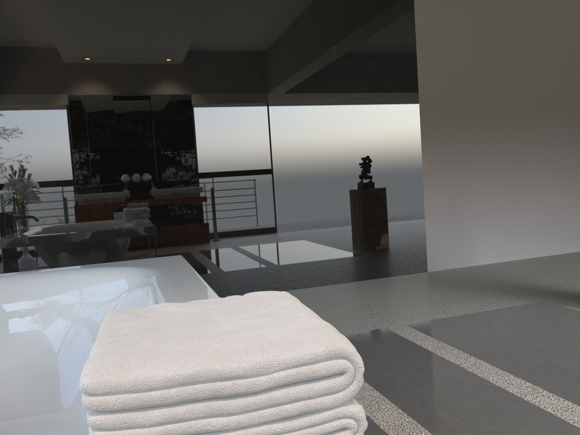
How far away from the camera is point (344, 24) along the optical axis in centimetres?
389

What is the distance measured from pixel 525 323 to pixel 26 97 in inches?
129

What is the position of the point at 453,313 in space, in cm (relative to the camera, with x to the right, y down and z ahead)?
(95, 58, 290)

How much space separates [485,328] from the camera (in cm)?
259

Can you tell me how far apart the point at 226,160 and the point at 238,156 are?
0.29 ft

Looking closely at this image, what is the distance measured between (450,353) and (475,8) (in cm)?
320

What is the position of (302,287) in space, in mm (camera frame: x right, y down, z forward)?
(98, 575, 3854)

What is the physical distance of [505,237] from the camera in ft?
14.5

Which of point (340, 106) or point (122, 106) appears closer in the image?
point (122, 106)

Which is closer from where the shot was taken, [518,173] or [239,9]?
[239,9]

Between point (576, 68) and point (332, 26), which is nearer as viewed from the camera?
point (332, 26)

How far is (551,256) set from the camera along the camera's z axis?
4.52m

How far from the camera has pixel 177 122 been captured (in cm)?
352

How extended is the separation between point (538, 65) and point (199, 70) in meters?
3.02

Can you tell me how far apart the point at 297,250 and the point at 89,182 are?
1.55m

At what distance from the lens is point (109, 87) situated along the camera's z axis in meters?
3.38

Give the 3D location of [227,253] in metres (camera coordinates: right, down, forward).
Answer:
(-0.45, 0.30, 3.67)

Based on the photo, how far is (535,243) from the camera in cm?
453

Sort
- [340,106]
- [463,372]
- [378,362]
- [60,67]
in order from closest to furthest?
1. [463,372]
2. [378,362]
3. [60,67]
4. [340,106]

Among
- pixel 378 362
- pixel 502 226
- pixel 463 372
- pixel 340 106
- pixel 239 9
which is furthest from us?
pixel 502 226

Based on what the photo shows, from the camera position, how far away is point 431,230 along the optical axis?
419 cm

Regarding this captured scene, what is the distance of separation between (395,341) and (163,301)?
140 centimetres

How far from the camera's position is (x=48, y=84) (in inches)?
128
